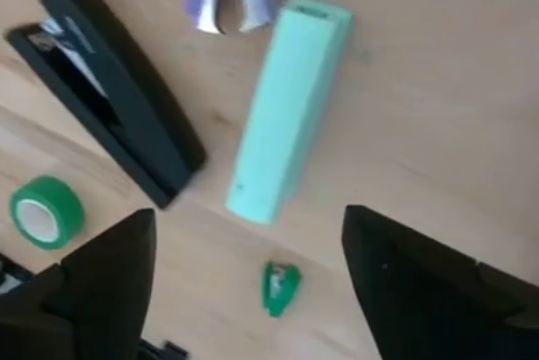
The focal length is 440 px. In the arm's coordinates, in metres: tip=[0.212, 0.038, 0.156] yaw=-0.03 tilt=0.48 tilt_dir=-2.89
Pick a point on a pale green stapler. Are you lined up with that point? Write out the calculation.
Pale green stapler: pixel (311, 30)
Going straight down, the gripper lands at: (360, 56)
Offset right in the image ≈ -0.021 m
Offset up in the image ≈ 0.018 m
Image right, in the arm's axes = (cos(yaw), sin(yaw)) = (cos(-0.03), sin(-0.03)) = (1.000, -0.030)
Image up, in the arm's axes = (-sin(yaw), cos(yaw)) = (0.030, 1.000)
Move = offset right × image right + offset up × image up = -0.021 × (1.000, -0.030) + 0.018 × (0.030, 1.000) = (-0.020, 0.019) m
Goal = tip + move = (0.212, 0.038) + (-0.020, 0.019) = (0.192, 0.057) m
Distance to move = √((-0.020)² + 0.019²) = 0.028 m
Lined up (within 0.02 m)? 0.028 ≥ 0.02, so no
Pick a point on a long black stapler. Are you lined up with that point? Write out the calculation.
Long black stapler: pixel (78, 49)
Going straight down, the gripper lands at: (360, 56)
Offset right in the image ≈ -0.165 m
Offset up in the image ≈ -0.008 m
Image right, in the arm's axes = (cos(yaw), sin(yaw)) = (cos(-0.03), sin(-0.03)) = (1.000, -0.030)
Image up, in the arm's axes = (-sin(yaw), cos(yaw)) = (0.030, 1.000)
Move = offset right × image right + offset up × image up = -0.165 × (1.000, -0.030) + (-0.008) × (0.030, 1.000) = (-0.165, -0.003) m
Goal = tip + move = (0.212, 0.038) + (-0.165, -0.003) = (0.047, 0.035) m
Distance to move = √((-0.165)² + (-0.003)²) = 0.165 m
Lined up (within 0.02 m)? 0.165 ≥ 0.02, so no
